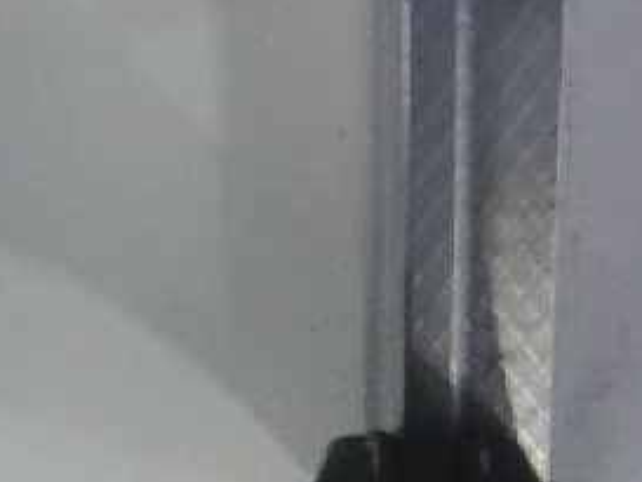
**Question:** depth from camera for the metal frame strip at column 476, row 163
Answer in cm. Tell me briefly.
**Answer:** Approximately 11.8 centimeters.

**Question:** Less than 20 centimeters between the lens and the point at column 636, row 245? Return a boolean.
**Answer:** true

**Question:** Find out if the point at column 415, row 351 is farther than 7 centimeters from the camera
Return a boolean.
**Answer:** true

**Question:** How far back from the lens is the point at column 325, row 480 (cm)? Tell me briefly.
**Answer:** Around 10.5 centimeters.

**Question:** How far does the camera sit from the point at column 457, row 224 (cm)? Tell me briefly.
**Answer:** About 12.0 centimeters from the camera.

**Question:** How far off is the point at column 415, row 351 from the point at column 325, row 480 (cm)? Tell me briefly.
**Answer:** I get 2.3 centimeters.

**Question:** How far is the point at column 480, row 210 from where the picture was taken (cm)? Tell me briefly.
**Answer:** Its depth is about 12.0 centimeters.

